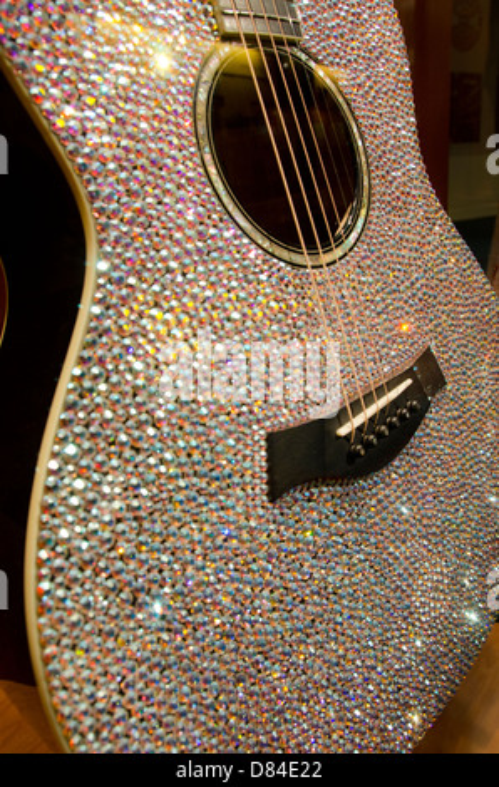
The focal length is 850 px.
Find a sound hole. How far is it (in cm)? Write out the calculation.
Position in the image: (303, 161)
Opposite edges: (241, 49), (329, 262)
Size in pixels = √((329 − 241)² + (262 − 49)²) = 230 px
True size ≈ 11.3 cm
Distance = focal length × true size / size in pixels = 850 × 11.3 / 230 = 41.8 cm
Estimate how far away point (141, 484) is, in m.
0.326
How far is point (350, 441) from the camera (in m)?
0.381
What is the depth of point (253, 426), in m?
0.359
